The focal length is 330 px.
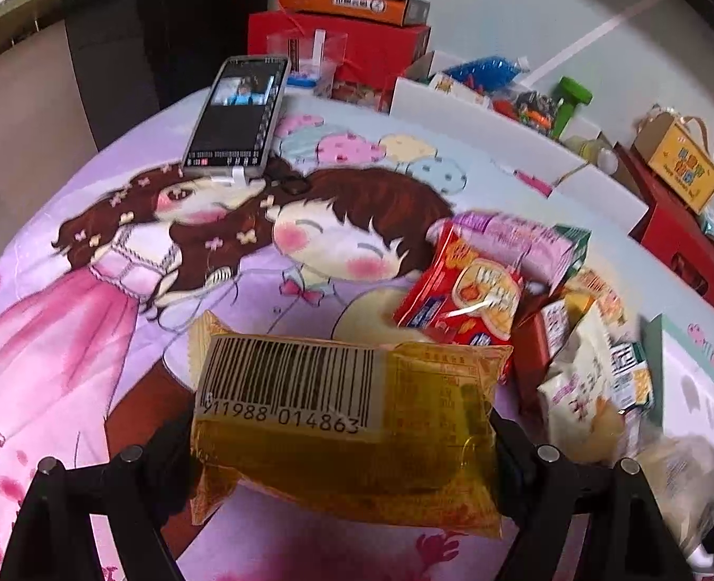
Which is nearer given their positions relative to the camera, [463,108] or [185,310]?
[185,310]

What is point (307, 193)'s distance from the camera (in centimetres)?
24.4

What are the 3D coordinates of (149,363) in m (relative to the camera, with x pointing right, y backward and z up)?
(-0.117, -0.154, -0.041)

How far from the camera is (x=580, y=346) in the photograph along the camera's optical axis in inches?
5.78

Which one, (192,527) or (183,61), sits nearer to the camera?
(192,527)

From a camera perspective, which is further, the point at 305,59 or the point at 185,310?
the point at 305,59

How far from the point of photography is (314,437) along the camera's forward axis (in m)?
0.069

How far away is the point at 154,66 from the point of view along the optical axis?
1.116ft

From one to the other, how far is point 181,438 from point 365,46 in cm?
56.2

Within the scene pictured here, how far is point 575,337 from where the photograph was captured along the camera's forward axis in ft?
0.507

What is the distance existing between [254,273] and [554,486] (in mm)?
186

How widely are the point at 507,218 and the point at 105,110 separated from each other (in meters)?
0.723

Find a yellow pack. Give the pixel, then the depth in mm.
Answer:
(338,428), 70 mm

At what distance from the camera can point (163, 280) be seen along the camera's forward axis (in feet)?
0.609

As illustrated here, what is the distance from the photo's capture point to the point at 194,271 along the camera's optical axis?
19.1cm

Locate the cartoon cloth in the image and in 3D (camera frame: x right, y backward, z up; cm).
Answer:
(73, 306), at (-19.4, -16.0, -0.9)

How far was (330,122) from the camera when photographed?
1.061 ft

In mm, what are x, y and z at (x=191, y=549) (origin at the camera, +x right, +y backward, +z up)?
(-77, -103, -124)

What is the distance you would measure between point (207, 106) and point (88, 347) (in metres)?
0.242
